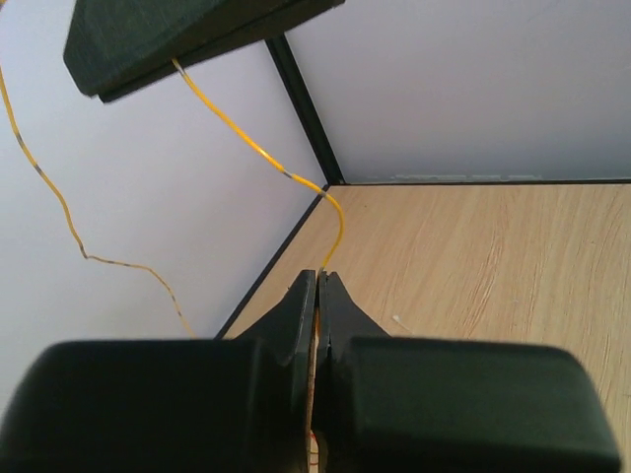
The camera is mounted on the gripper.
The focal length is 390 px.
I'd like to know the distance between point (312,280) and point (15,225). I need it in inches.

17.9 inches

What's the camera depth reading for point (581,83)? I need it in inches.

21.8 inches

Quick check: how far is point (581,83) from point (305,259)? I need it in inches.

19.9 inches

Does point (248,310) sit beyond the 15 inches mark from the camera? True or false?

true

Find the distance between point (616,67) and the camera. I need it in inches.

20.6 inches

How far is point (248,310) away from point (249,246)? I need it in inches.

5.0 inches

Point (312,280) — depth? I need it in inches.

5.1 inches

